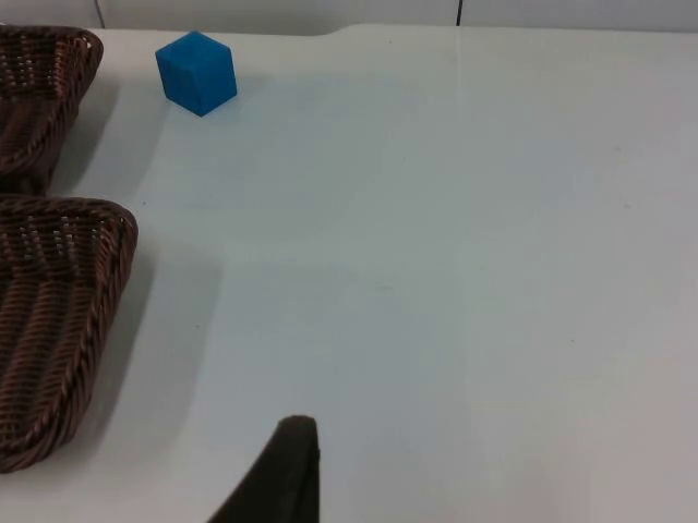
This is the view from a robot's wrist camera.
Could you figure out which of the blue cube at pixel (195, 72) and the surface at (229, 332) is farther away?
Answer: It would be the blue cube at pixel (195, 72).
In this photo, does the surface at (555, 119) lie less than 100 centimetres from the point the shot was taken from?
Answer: Yes.
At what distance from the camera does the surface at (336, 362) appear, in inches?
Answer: About 17.8 inches.
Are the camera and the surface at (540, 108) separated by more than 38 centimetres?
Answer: Yes.
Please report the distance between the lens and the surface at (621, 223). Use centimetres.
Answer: The surface at (621, 223) sits about 53.7 centimetres away.
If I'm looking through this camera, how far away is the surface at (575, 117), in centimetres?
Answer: The depth is 62.8 centimetres.
